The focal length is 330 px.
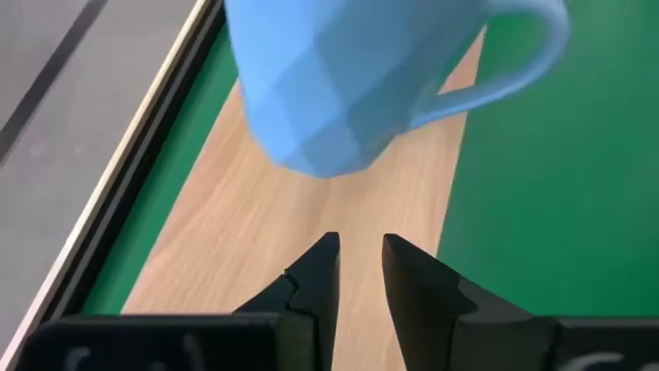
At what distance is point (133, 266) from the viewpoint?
0.280 metres

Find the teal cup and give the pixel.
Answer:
(327, 98)

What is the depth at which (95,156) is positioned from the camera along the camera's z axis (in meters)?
1.226

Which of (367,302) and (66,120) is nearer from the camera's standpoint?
(367,302)

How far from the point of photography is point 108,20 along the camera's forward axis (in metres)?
1.458

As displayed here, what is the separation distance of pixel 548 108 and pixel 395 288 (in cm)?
32.7

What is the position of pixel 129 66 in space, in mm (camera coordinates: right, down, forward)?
(-842, -506, 1368)

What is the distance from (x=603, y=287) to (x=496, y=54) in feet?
0.769

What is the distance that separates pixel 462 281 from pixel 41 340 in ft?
0.229

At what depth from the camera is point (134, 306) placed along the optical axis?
9.05 inches

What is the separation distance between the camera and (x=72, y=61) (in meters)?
1.377

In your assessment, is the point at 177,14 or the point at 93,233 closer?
the point at 93,233

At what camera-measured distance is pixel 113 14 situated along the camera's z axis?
1.467 m

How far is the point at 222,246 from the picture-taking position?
245mm

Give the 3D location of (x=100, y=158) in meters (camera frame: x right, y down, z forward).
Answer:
(-0.859, -0.113, 1.223)

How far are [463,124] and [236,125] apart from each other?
20.0 centimetres

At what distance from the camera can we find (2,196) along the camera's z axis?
3.862 feet

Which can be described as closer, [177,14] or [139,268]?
[139,268]

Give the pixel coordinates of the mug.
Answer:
(350, 72)
